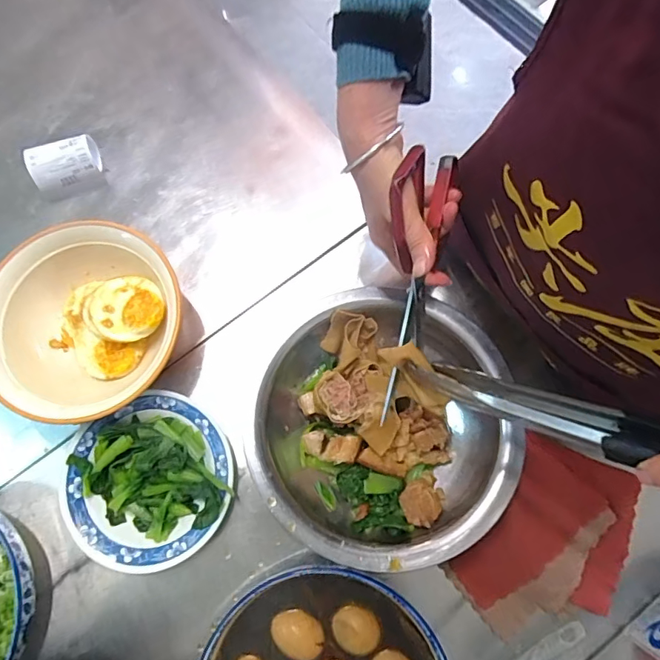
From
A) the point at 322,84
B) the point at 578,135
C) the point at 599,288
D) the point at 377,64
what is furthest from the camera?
the point at 322,84

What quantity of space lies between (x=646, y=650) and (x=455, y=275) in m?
0.397

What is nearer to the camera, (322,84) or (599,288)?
(599,288)

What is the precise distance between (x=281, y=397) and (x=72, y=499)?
233mm

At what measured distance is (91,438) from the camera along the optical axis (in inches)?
18.97

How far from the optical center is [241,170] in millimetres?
620

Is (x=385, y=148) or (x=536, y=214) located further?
(x=385, y=148)

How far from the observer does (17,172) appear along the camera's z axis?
1.992 feet

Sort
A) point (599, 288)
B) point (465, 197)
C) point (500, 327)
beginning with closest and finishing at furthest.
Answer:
point (599, 288), point (465, 197), point (500, 327)

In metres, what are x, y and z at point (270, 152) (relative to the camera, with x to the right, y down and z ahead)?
(-0.077, -0.229, 0.623)

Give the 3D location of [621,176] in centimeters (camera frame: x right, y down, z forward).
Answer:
(14.3, -7.5, 24.6)

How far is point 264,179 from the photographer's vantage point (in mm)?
618

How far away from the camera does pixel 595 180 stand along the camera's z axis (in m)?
0.263

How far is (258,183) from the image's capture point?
2.026 feet

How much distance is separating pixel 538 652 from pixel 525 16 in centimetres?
175.4

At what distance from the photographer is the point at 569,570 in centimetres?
48.1

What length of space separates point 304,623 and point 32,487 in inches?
12.71

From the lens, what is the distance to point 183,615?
0.552m

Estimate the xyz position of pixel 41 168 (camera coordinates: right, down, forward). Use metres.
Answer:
(-0.350, -0.196, 0.571)

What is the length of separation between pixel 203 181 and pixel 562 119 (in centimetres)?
45.7

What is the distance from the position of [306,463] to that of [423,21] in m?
0.410

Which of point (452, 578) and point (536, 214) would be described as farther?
point (452, 578)

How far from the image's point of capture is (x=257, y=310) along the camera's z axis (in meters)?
0.652
